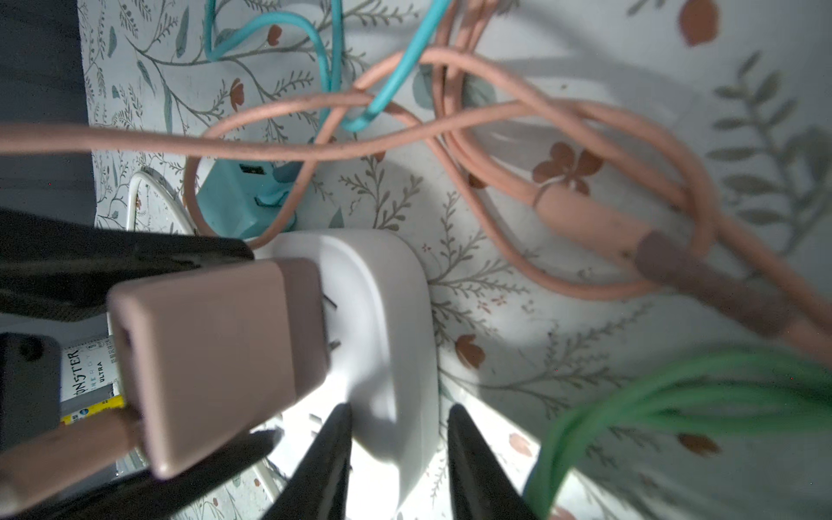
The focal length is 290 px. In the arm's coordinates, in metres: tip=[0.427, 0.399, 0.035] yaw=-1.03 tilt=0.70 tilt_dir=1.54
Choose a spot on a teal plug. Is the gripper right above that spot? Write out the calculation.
Teal plug: pixel (241, 196)
Going straight down, the gripper lands at: (398, 419)
Error right in the picture: about -0.082 m
Error up in the picture: about 0.069 m
Picture right, in the arm's axes = (cos(yaw), sin(yaw)) = (cos(-1.03), sin(-1.03)) = (0.515, -0.857)
Picture up, in the arm's axes = (-sin(yaw), cos(yaw)) = (0.857, 0.515)
Move = error right * picture right + error up * picture up = -0.082 * (0.515, -0.857) + 0.069 * (0.857, 0.515) = (0.017, 0.106) m
Goal = tip + move = (0.427, 0.399) + (0.017, 0.106) = (0.444, 0.505) m
Length of the move = sqrt(0.017^2 + 0.106^2) = 0.107 m
Lined up (within 0.02 m)? 0.107 >= 0.02, so no
